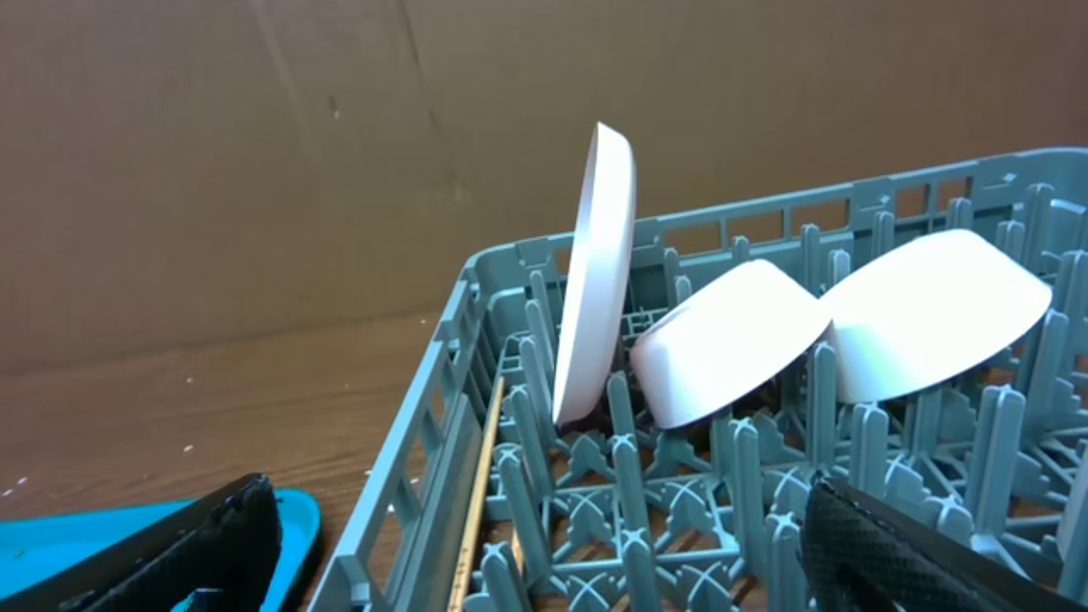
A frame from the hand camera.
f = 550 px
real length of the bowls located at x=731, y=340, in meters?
Probably 0.102 m.

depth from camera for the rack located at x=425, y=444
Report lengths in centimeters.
30.2 cm or so.

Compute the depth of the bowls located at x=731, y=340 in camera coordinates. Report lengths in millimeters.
283 mm, roughly.

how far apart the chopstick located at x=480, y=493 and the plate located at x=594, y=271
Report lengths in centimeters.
They're about 16.0 cm apart.

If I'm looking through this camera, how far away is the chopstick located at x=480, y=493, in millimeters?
About 331 mm.

